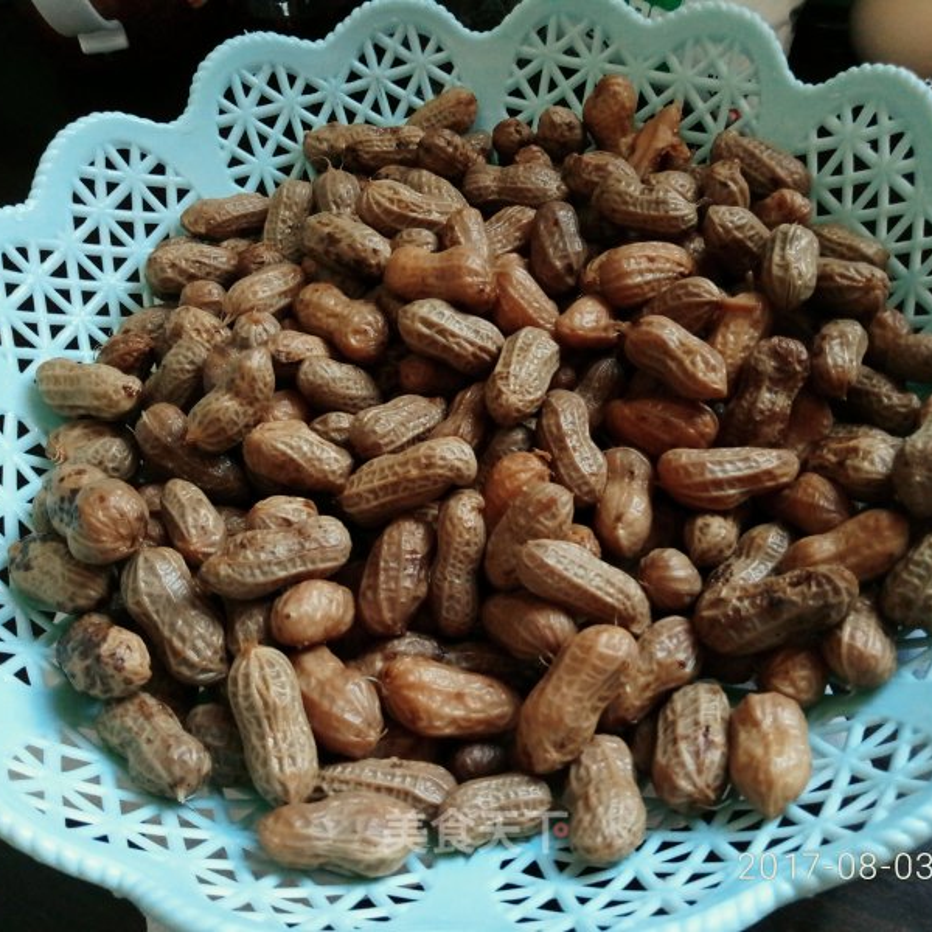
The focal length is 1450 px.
### How wide should I open the fingers to get around the boiled peanut at pixel (344, 834)? (Unit: centimeters) Tell me briefly.
1.6cm or so.

### distance from the pile of peanuts at pixel (507, 488) to the wet peanut at pixel (774, 609)? (Unit: centimeters) Tell me briefly.
About 7.0cm apart.

### The wet peanut at pixel (774, 609) — how wide is it in reality? (Unit: centimeters) Tell me briefly.
Best guess: 1.5cm.

### Find the distance between the wet peanut at pixel (774, 609) and the camera. (Unit: centimeters) Tell me briefly.
That's 31.9cm.

### How long is the boiled peanut at pixel (344, 834), measured along its longest visible side? (Unit: centimeters) Tell me briefly.
Roughly 3.5cm at its longest.

### Roughly how long would you say the wet peanut at pixel (774, 609) is? (Unit: centimeters) Tell me briefly.
I make the wet peanut at pixel (774, 609) about 3.7cm.

### Does the pile of peanuts or the boiled peanut at pixel (344, 834) sit farther from the camera? Tell me briefly.
The pile of peanuts is more distant.

